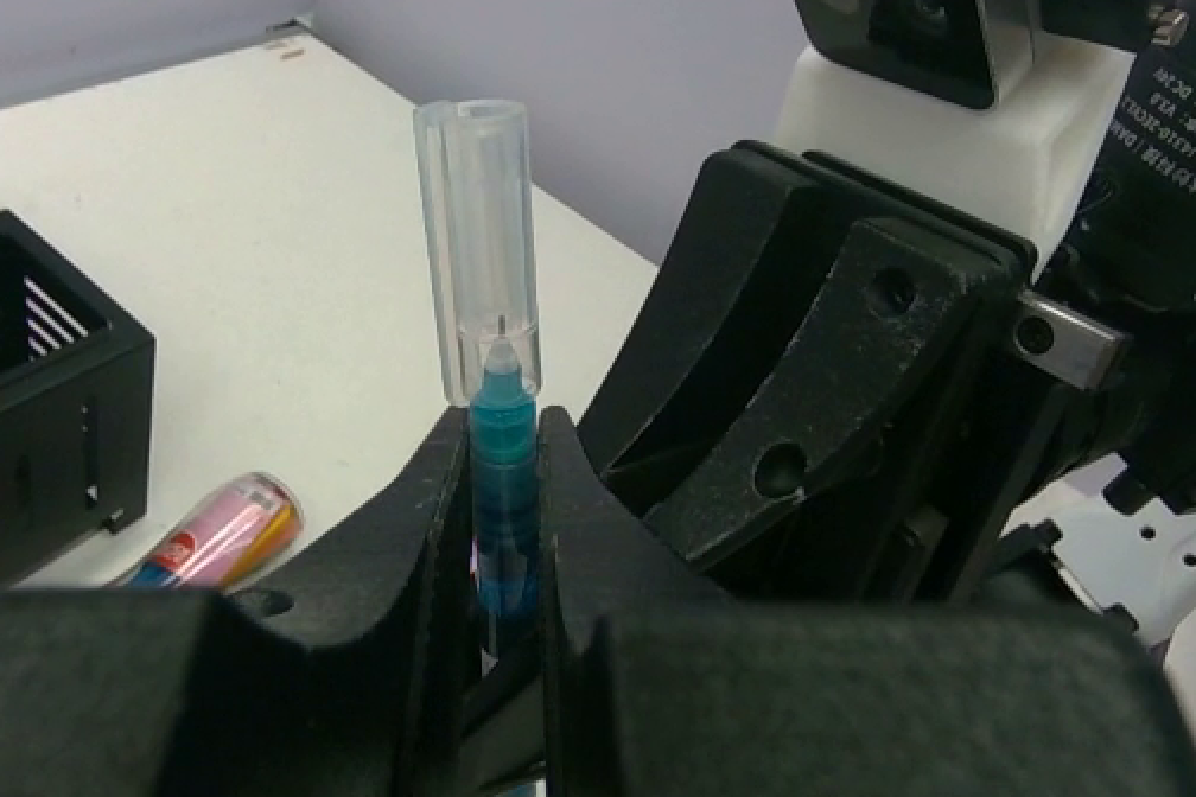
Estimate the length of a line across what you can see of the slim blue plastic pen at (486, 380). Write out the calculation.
Real span ~ 1.3 cm
Endpoints: (444, 384), (539, 377)
Apparent span = sqrt((539 - 444)**2 + (384 - 377)**2) = 95 px
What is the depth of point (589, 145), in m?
0.842
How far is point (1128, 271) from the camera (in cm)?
19.4
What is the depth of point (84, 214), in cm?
62.9
